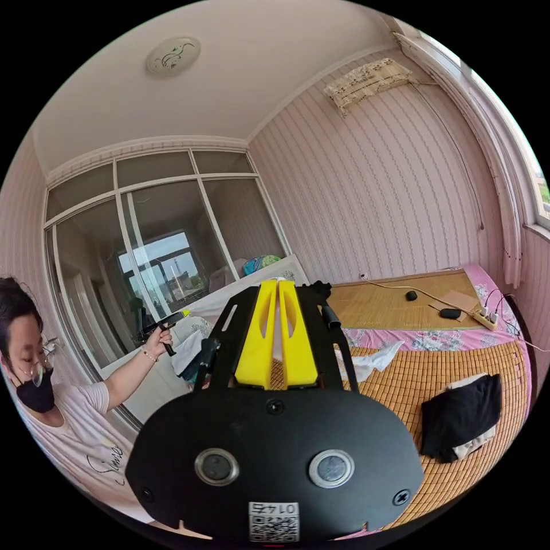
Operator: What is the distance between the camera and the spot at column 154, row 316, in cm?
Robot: The depth is 133.1 cm.
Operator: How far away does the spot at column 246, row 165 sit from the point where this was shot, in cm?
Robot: Roughly 220.9 cm.
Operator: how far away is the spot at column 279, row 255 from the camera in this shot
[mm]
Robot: Around 2432 mm.
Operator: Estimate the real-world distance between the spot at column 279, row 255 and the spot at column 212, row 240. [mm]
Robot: Estimated: 1018 mm.
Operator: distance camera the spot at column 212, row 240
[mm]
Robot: 1847 mm or so.
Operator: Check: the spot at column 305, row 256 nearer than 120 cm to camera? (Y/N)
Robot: N.
